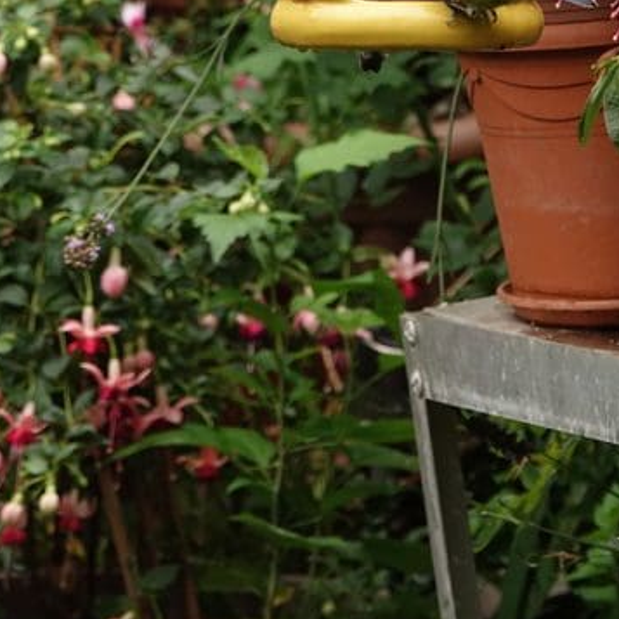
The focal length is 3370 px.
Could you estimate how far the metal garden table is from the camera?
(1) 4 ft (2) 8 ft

2

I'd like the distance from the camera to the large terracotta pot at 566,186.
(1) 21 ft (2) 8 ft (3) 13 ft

2

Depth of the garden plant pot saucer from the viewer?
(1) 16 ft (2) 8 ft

2

